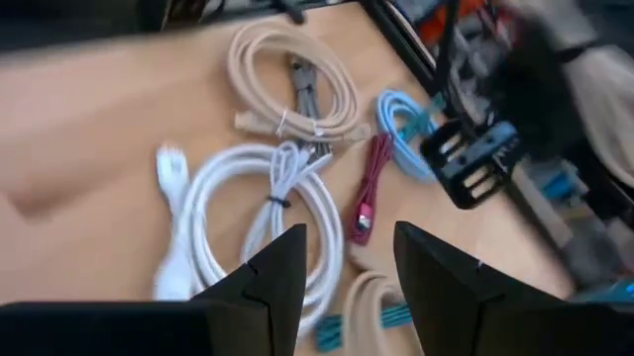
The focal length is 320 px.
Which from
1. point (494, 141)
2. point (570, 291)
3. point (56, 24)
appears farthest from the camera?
point (570, 291)

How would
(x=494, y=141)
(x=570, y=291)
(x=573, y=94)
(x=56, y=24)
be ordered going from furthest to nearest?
(x=570, y=291)
(x=56, y=24)
(x=494, y=141)
(x=573, y=94)

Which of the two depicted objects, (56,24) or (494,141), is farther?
(56,24)

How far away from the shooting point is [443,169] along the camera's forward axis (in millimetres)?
213

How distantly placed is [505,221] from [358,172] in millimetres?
387

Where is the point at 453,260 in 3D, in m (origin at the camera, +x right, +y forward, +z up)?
(0.032, 0.075, -0.019)

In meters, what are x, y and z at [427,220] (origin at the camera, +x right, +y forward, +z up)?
(0.142, 0.415, -0.052)

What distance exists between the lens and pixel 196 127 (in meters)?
0.253

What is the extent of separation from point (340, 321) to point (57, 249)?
18.5 centimetres

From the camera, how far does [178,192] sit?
0.209 meters

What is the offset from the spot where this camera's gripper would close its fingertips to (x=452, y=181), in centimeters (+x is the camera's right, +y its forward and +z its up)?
(7.6, 9.8, 1.8)

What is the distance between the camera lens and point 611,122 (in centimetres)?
16.0

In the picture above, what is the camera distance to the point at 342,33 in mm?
497

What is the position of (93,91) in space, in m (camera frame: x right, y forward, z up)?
(-0.152, 0.213, 0.060)

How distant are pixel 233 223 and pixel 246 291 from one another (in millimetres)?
180

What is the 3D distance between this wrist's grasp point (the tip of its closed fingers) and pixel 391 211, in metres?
0.276

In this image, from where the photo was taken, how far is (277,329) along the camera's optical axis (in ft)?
0.213

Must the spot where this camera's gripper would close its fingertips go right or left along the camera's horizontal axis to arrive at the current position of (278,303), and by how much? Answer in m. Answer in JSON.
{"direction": "left", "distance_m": 0.019}

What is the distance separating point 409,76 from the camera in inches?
23.69

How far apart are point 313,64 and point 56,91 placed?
0.245 meters

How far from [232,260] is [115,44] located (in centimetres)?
18.5

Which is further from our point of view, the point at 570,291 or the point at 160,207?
the point at 570,291

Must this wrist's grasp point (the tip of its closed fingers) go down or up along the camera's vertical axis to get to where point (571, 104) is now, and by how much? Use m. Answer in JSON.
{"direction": "up", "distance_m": 0.058}

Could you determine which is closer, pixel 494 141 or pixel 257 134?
pixel 494 141

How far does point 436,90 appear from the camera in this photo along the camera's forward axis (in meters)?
0.615

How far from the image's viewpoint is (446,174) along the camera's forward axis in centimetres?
21.0

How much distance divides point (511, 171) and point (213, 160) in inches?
7.73
